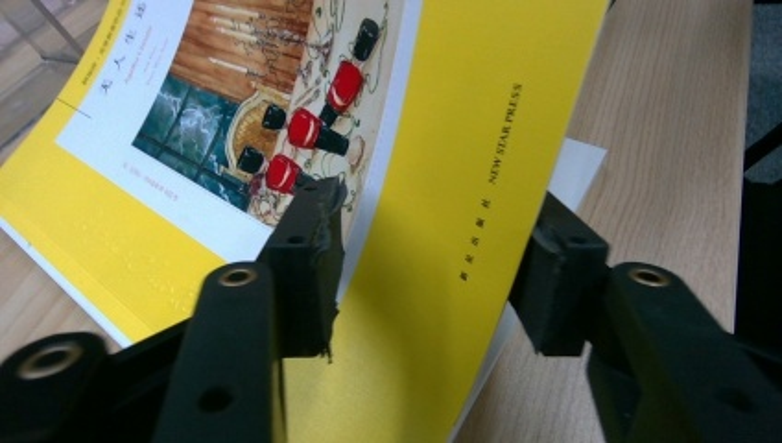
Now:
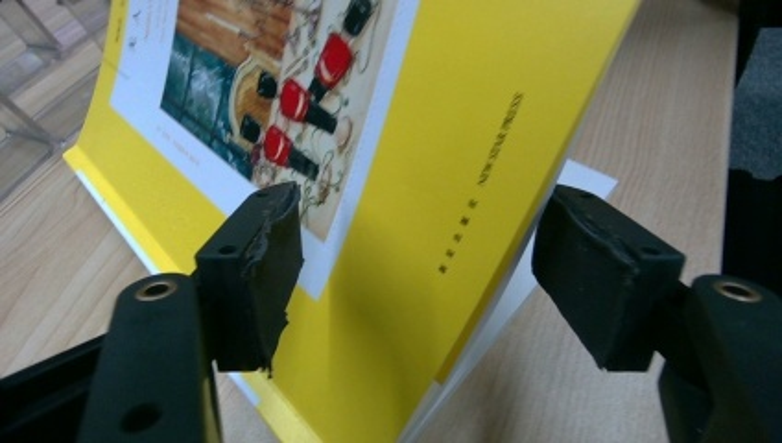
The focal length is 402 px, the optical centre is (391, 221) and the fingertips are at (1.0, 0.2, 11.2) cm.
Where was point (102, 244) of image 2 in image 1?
[24, 284]
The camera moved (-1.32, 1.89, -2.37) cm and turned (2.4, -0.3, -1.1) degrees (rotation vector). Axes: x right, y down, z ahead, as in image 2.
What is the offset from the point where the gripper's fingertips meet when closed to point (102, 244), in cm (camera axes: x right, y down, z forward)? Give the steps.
In image 1: (24, 284)
Lens distortion: small
With the camera's turn undone = (24, 284) rotated by (-2.4, 0.3, 1.1) degrees = (24, 294)
Parallax in x = 24 - 102 = -78 px
Pixels from centre = 24 - 391 = -367 px
Depth = (focal length · move right - pixels from centre · move ahead) / parallax = (402 · (-1.32) - (-367) · (-2.37)) / (-78) = (-530.64 - 869.79) / (-78) = -1400.43 / (-78) = 18.0 cm
Right of the camera = (x - centre x) · depth / focal length = (102 - 391) · 18.0 / 402 = -12.9 cm
Down from the camera = (y - centre y) · depth / focal length = (244 - 221) · 18.0 / 402 = 1.0 cm
From the fingertips = (right, down, depth) - fingertips = (-12.9, 1.0, 18.0) - (1.0, 0.2, 11.2) = (-13.9, 0.8, 6.8) cm
If I closed now, would that point be between the fingertips? no
